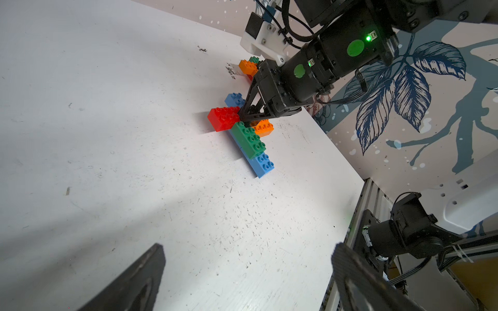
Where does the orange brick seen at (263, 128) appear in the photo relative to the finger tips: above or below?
Above.
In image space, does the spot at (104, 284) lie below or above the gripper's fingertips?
Below.
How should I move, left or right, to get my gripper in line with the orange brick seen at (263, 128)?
Right.
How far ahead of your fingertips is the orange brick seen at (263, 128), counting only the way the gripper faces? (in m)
Approx. 0.28 metres.
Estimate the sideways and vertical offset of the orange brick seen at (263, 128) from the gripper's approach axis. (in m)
0.03 metres right, 0.03 metres down.
